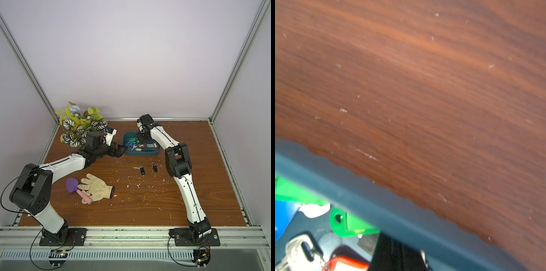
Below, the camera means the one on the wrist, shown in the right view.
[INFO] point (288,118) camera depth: 10.7 cm
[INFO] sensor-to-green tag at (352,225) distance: 10.3 cm
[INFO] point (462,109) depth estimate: 12.5 cm
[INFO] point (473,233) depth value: 11.8 cm
